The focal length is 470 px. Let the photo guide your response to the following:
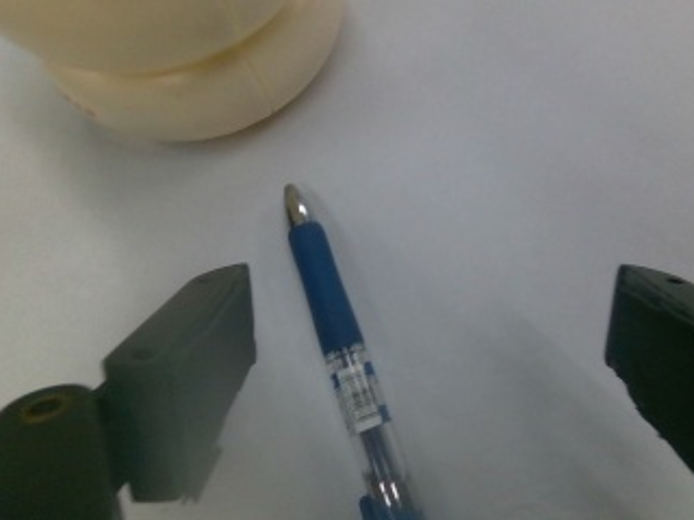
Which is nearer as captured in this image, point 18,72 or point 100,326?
point 100,326

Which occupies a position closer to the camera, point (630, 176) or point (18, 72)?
point (630, 176)

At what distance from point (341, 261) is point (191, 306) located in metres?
0.07

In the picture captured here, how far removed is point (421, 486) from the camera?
12.2cm

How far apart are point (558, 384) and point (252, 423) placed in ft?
0.28

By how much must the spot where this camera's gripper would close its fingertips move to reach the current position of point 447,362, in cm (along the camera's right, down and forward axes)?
(1.0, 2.3, 2.0)

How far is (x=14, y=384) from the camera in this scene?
0.15 m

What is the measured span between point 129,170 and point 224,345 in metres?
0.11

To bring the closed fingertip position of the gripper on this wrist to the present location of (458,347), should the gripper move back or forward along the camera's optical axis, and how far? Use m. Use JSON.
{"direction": "forward", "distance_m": 0.021}

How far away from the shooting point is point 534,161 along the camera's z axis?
14.7 cm

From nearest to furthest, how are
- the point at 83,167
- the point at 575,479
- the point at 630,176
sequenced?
the point at 575,479 → the point at 630,176 → the point at 83,167

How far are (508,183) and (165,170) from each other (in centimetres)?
11.4

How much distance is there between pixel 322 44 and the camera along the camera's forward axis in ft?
0.50

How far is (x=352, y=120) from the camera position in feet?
0.53

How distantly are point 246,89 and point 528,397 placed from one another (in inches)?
4.72

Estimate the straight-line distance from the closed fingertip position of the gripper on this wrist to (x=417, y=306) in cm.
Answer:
2.7

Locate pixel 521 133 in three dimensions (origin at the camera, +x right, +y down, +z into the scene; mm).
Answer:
(58, -42, 151)

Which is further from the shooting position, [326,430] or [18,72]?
[18,72]

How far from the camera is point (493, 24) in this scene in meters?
0.17

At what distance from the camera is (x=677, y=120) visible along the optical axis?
0.14 metres

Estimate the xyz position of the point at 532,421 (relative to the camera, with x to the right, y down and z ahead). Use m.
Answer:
(0.050, 0.043, 0.123)

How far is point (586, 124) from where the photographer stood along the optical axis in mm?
149

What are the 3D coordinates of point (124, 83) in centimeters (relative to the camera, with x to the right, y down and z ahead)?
(-6.2, -5.0, 13.7)

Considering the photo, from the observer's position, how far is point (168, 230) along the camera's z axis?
157 mm

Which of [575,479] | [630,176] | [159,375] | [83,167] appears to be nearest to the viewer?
[159,375]

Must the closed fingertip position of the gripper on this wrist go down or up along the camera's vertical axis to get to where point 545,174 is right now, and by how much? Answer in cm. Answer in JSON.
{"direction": "up", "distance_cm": 3.4}

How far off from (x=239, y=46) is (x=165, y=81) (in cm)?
2.3
